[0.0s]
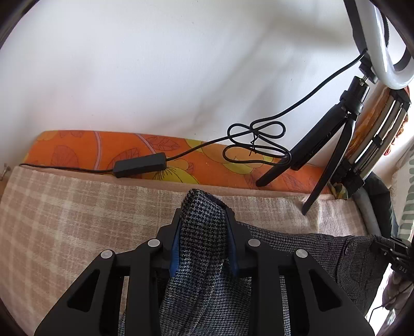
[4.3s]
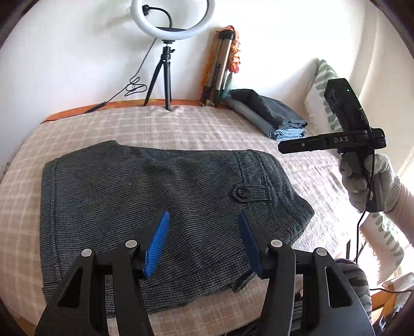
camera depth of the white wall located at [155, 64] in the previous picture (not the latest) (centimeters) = 16
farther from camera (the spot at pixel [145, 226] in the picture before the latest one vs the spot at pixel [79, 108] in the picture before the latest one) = spot at pixel [79, 108] in the picture before the latest one
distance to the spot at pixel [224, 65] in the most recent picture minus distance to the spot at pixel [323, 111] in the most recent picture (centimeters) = -14
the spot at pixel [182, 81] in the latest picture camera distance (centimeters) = 50
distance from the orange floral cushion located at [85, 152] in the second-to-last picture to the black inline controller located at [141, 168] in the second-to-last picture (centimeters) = 10
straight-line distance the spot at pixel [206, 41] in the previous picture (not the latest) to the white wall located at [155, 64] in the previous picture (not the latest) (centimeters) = 7
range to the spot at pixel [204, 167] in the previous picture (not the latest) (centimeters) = 21
